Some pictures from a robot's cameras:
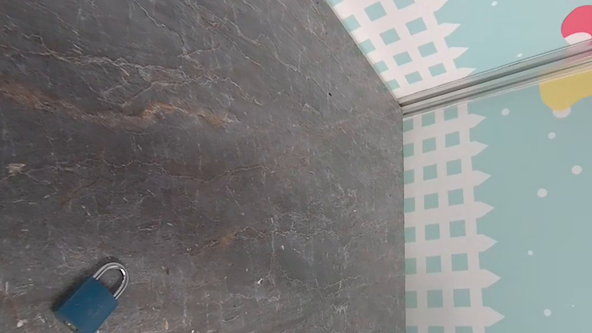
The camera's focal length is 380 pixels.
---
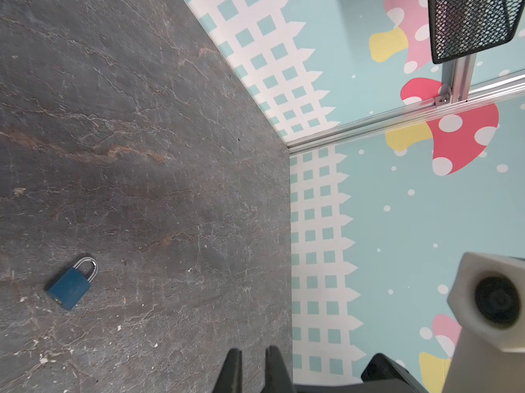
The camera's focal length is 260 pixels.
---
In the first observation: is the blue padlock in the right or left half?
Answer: Left.
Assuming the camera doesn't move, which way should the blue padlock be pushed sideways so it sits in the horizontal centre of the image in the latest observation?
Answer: Right.
